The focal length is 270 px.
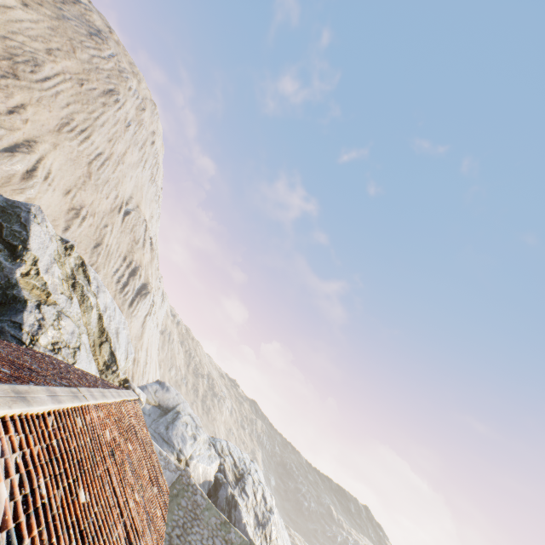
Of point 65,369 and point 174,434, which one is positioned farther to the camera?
point 174,434

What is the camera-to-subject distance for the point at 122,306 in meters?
40.1

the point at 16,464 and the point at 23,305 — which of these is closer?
the point at 16,464

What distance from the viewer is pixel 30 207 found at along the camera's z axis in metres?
14.7

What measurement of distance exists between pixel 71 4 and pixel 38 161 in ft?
140

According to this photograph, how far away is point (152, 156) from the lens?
6800cm

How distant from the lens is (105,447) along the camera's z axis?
6039 mm

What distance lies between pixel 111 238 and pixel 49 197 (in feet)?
38.0

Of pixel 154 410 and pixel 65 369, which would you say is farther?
pixel 154 410

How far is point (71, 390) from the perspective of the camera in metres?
5.65

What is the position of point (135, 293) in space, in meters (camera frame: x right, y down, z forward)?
(-22.40, 3.42, 44.66)

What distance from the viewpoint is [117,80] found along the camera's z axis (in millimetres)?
53438

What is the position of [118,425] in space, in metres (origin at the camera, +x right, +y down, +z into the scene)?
(-4.45, 4.43, 7.89)

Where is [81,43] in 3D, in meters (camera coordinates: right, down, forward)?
(-32.23, -38.54, 45.94)

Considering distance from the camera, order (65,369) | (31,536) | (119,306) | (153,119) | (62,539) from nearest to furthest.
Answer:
(31,536) → (62,539) → (65,369) → (119,306) → (153,119)

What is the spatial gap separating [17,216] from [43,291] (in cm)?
425

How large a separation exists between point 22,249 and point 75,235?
25.0 metres

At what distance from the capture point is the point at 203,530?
17344 mm

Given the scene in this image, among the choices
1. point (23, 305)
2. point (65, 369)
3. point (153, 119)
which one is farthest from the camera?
point (153, 119)

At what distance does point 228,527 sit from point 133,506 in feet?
52.1

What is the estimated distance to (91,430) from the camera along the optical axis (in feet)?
18.6

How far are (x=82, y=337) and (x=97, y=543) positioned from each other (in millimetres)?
13612

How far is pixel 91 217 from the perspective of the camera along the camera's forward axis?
128 feet
